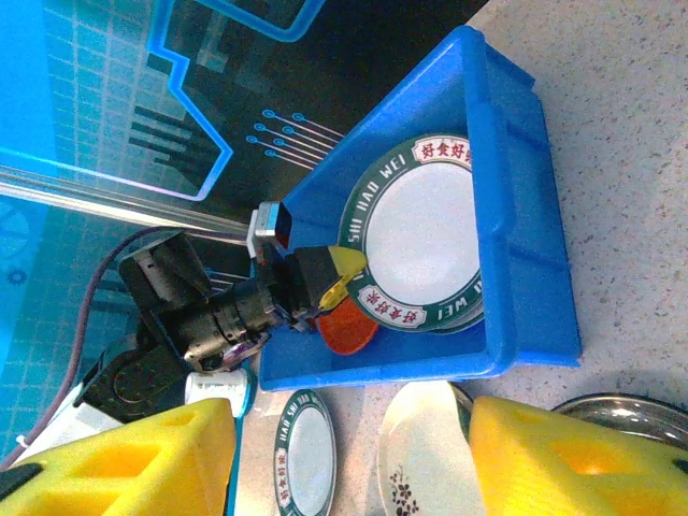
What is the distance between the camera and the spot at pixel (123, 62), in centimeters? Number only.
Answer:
53.1
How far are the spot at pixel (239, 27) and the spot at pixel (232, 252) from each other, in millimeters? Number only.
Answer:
581
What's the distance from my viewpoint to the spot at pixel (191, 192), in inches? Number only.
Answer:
33.4
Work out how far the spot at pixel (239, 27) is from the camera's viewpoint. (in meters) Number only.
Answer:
0.473
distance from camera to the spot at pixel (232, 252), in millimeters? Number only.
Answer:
981
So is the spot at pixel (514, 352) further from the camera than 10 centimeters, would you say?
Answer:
yes
